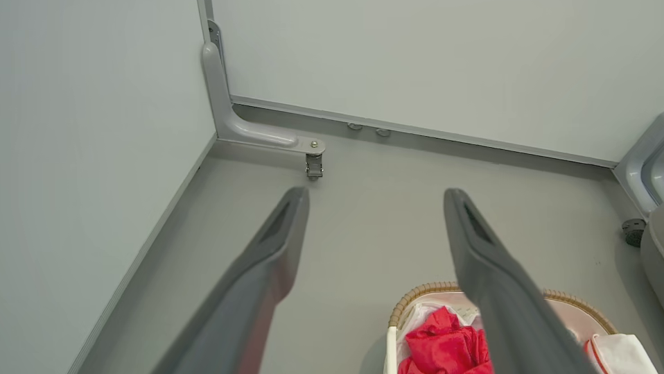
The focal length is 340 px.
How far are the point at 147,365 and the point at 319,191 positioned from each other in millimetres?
395

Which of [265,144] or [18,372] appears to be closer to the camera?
[18,372]

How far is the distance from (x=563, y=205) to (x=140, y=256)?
2.760ft

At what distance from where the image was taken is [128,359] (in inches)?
18.81

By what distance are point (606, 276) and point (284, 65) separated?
770 millimetres

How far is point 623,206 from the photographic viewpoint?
74.5 centimetres

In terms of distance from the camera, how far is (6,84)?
10.26 inches

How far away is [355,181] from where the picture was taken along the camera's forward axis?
73.5cm

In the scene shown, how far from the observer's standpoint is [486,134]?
74.0cm

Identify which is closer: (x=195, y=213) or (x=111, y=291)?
(x=111, y=291)

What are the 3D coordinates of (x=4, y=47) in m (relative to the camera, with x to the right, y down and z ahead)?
(-0.236, -0.101, 0.252)

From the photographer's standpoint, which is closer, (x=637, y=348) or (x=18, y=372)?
(x=18, y=372)

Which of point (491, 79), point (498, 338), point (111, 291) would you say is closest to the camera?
point (498, 338)

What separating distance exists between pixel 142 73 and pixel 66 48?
0.376ft

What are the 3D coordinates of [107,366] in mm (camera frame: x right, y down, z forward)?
(-296, 238, 470)

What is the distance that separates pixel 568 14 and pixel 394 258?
533 mm

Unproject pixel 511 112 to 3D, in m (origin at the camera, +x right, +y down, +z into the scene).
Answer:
(0.388, -0.163, 0.693)

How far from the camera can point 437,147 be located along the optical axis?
841mm

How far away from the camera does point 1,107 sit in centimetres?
25.9

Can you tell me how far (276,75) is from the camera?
71.5 cm

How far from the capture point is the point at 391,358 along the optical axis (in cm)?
33.3

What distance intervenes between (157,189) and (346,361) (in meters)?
0.366

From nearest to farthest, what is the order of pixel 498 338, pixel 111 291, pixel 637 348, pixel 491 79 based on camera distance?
pixel 498 338 < pixel 637 348 < pixel 111 291 < pixel 491 79
